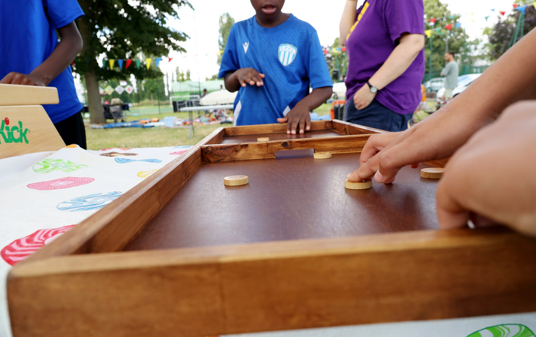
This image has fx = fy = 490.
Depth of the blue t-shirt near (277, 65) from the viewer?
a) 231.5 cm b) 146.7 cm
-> a
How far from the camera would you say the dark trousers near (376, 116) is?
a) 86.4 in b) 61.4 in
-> a
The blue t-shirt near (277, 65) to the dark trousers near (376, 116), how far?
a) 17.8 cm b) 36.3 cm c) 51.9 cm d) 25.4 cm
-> c
